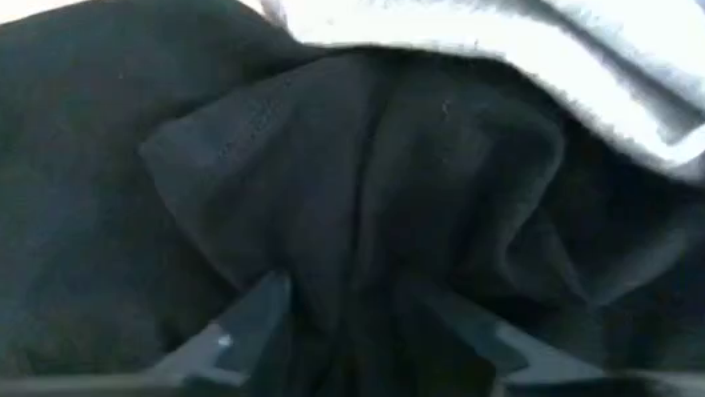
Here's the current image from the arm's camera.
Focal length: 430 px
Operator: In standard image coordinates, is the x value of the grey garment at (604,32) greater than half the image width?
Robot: Yes.
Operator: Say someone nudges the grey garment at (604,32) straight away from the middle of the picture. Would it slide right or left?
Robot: Right.
